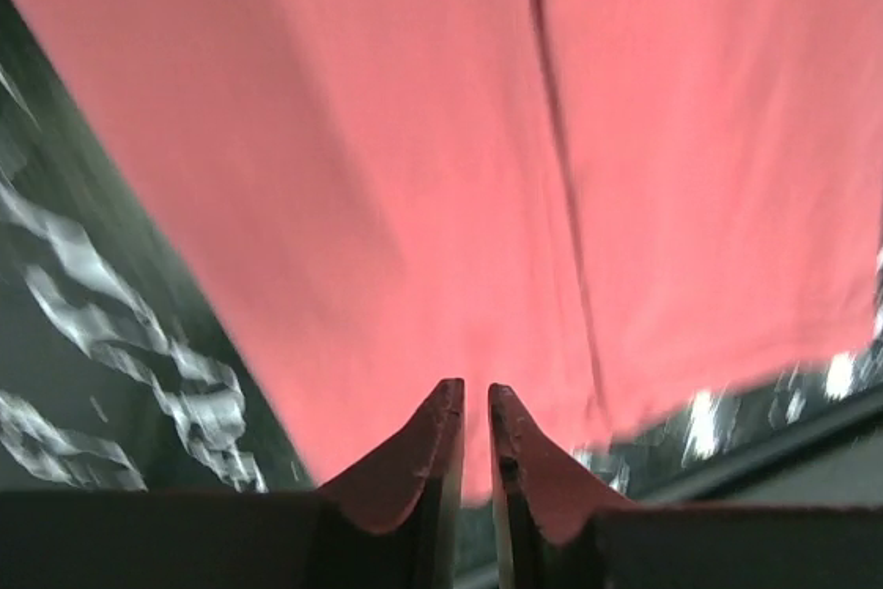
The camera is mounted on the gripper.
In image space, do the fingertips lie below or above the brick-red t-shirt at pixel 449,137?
below
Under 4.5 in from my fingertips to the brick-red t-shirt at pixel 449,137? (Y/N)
Y
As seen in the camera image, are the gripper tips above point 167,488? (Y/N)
Y
